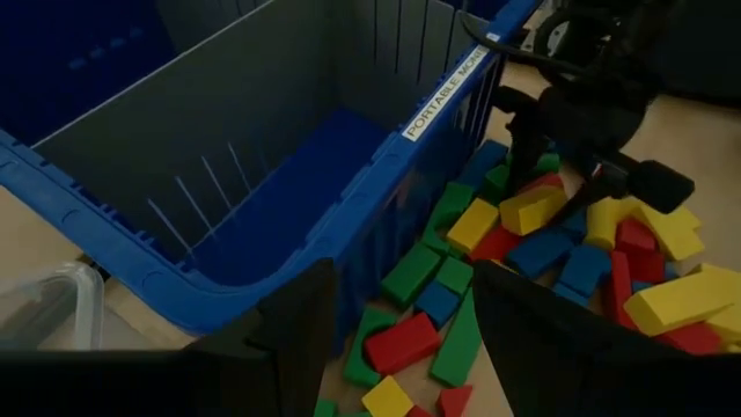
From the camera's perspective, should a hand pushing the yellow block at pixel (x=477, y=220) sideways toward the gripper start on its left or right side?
right
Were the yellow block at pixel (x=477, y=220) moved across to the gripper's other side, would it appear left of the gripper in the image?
yes
